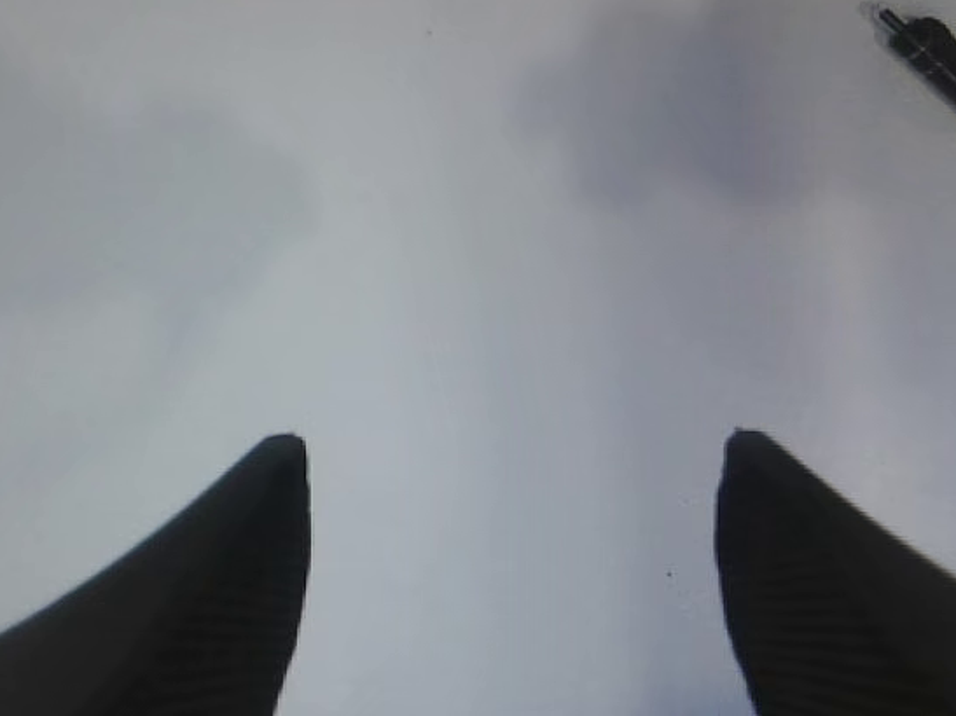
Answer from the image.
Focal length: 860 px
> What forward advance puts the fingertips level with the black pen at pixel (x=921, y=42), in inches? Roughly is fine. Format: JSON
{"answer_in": 8}
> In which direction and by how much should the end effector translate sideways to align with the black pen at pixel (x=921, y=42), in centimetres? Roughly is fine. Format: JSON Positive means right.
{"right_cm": 14}
